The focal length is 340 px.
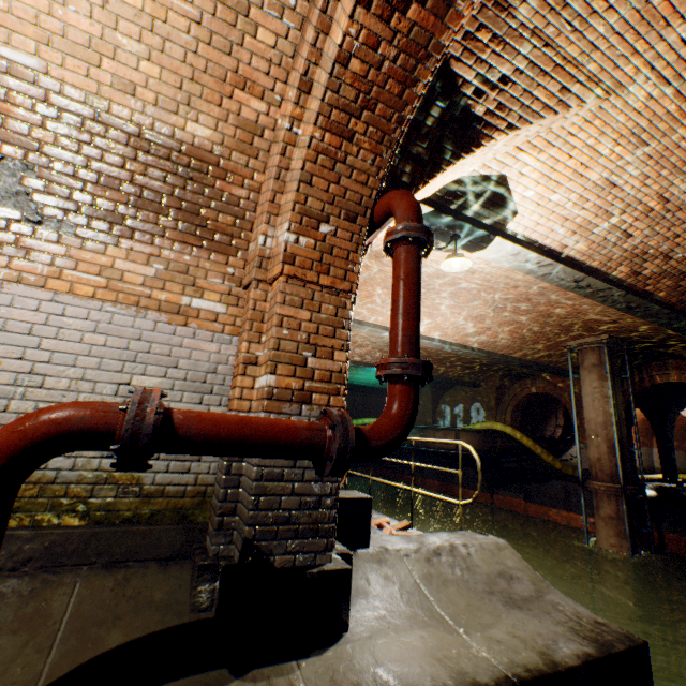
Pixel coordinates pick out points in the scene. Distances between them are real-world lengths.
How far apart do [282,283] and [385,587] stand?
103 inches

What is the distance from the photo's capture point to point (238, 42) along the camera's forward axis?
2740mm

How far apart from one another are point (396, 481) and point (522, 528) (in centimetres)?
865

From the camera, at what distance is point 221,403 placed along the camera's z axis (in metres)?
3.02

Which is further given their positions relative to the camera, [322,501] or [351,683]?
[322,501]

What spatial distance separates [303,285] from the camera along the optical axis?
2.83 m

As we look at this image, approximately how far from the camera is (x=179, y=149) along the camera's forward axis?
297cm

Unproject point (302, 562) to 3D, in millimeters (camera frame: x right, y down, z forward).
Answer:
(-281, 1533, 2398)

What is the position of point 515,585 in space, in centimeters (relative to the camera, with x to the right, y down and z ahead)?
(162, 228, 322)

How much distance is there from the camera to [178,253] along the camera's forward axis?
120 inches

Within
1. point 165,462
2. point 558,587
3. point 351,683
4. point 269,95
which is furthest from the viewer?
point 558,587

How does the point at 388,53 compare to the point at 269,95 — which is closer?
the point at 388,53

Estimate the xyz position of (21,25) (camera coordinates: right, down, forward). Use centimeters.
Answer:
(-226, -224, 241)

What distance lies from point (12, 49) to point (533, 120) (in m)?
4.51

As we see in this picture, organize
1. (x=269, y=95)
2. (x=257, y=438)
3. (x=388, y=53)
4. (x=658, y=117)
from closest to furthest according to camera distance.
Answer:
(x=257, y=438)
(x=388, y=53)
(x=269, y=95)
(x=658, y=117)

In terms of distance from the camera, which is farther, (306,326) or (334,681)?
(306,326)

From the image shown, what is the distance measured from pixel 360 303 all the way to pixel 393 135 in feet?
20.3

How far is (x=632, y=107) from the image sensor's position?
3.54 metres

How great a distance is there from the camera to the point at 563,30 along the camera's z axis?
2.95 metres

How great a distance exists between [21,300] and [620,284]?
28.1 ft

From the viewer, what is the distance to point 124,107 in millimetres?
2758

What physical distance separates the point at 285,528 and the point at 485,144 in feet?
13.7

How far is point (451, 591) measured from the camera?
116 inches
